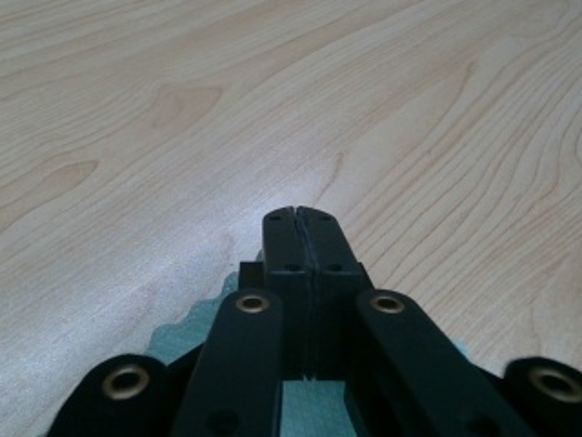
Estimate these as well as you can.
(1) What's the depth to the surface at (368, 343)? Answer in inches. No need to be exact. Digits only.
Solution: 3
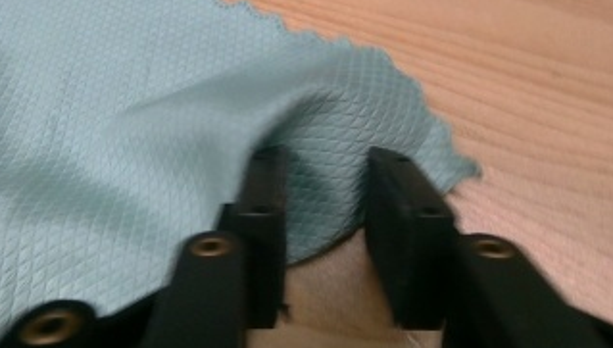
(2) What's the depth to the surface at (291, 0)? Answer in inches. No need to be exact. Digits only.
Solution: 6
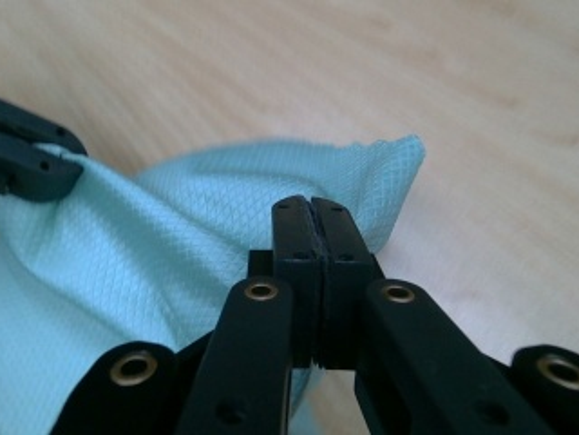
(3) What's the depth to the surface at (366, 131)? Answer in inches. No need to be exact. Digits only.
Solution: 8
